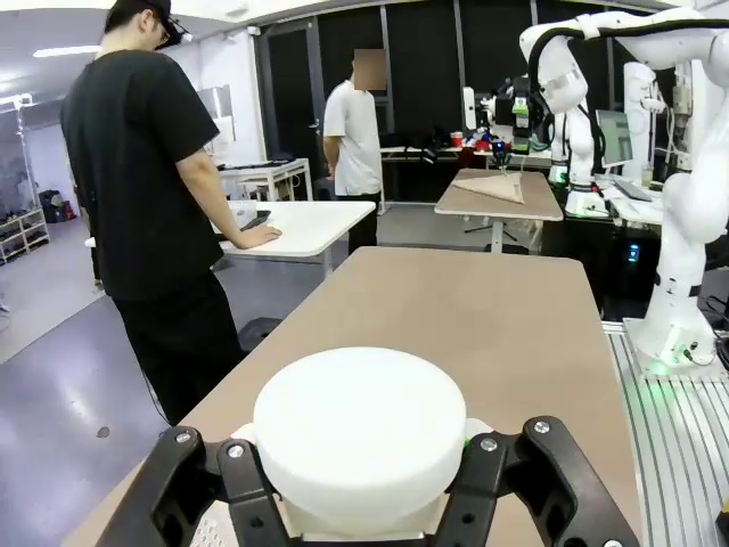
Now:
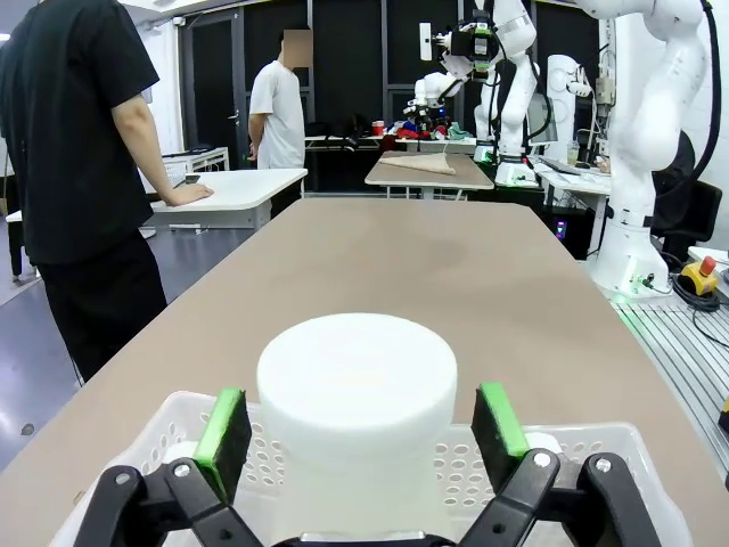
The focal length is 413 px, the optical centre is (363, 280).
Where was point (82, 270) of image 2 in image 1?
[155, 308]
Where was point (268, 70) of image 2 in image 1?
[340, 91]
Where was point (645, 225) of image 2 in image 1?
[691, 294]
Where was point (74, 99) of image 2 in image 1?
[138, 158]
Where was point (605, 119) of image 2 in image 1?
[683, 129]
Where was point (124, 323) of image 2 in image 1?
[195, 354]
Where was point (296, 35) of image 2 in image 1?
[367, 56]
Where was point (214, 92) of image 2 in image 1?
[294, 102]
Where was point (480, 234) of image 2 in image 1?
[520, 304]
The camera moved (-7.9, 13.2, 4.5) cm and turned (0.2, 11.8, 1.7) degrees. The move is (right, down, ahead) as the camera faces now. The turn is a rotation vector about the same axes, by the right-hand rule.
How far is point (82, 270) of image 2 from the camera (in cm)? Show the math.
Same point in image 1: (155, 308)
Lens distortion: too large to triangulate
Depth ~ 89.8 cm
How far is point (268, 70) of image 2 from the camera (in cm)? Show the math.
Same point in image 1: (340, 91)
Lens distortion: too large to triangulate
Depth ~ 218.9 cm
